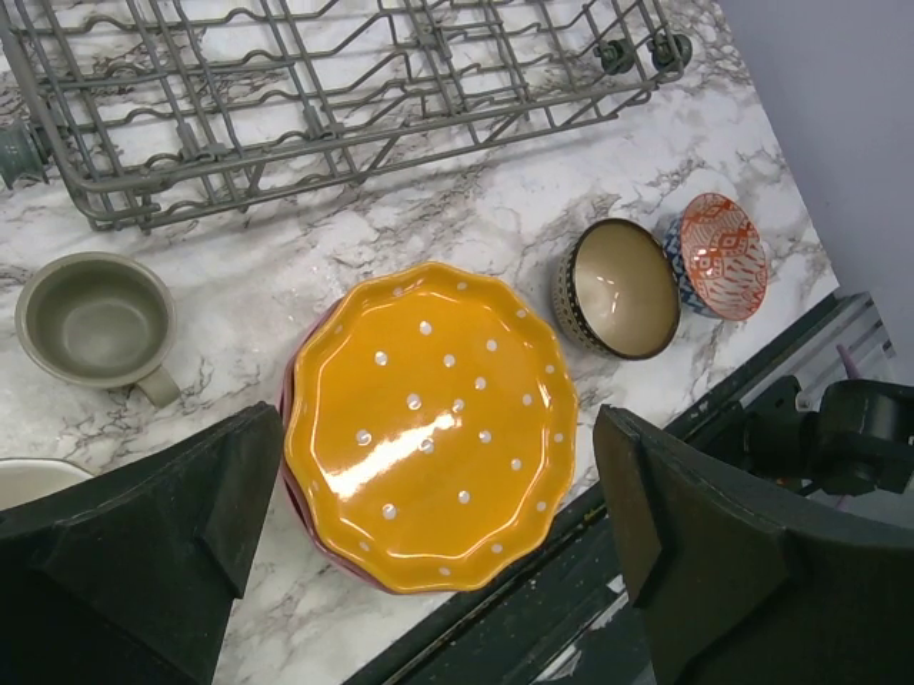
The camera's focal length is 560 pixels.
Moving the orange white-dotted scalloped plate near 430,438 over to the bowl near 614,284 requires a horizontal shift in the frame to the right.
the depth move for the bowl near 614,284 to reach the grey mug, relative to the camera, is closer
The grey mug, when compared with the bowl near 614,284 in the photo, sits on the left.
The orange white-dotted scalloped plate near 430,438 is the target; the vertical direction the grey mug needs to travel in the image is down.
The way the bowl near 614,284 must go, vertically in the frame, to land at the orange white-dotted scalloped plate near 430,438 is down.
